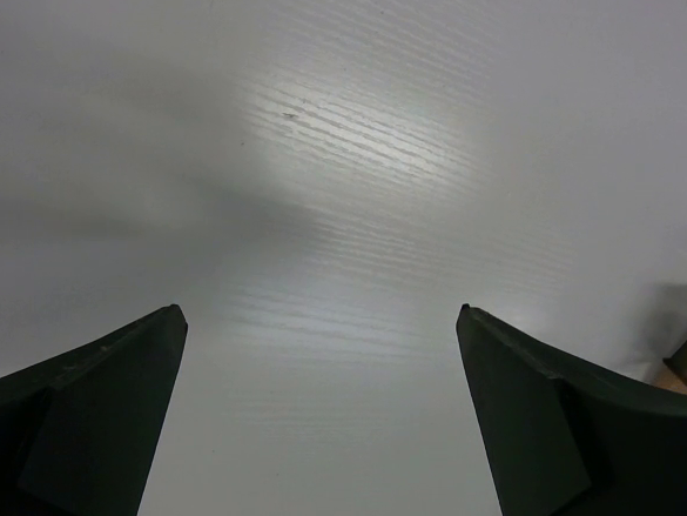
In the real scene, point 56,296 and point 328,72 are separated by 12.9 centimetres, point to point.
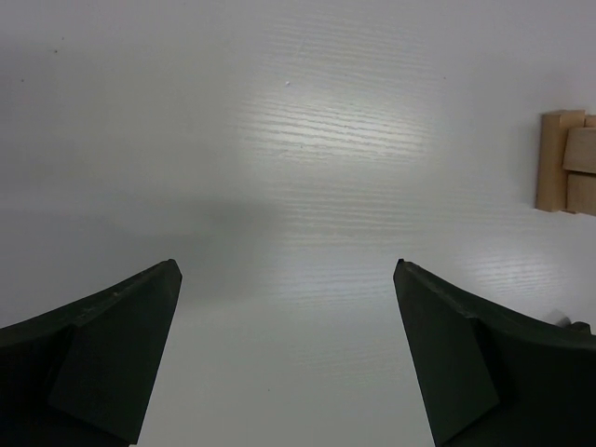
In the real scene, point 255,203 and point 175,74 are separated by 8.4 centimetres, point to point.
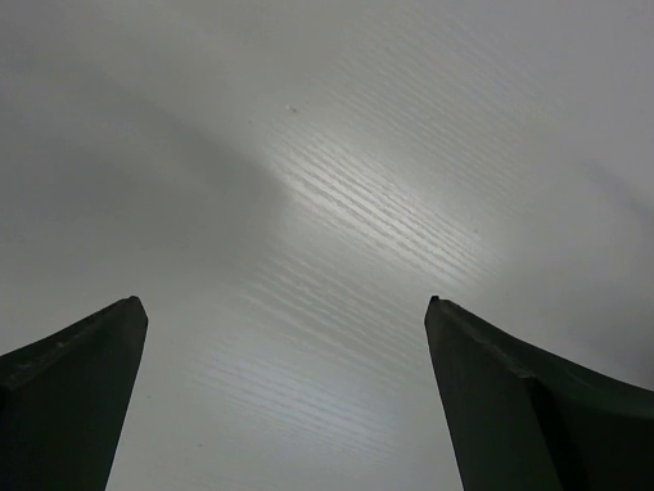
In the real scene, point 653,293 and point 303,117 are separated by 24.5 centimetres, point to point.
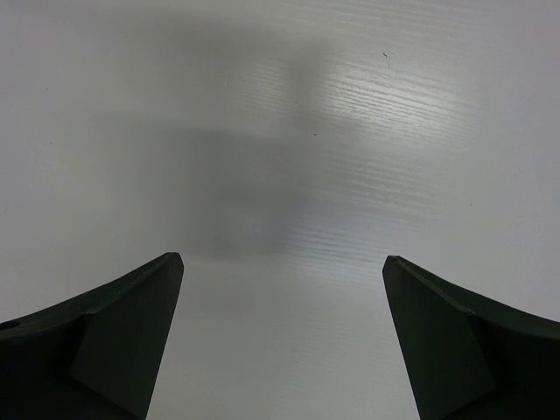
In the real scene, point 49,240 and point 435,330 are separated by 27.7 centimetres, point to point.
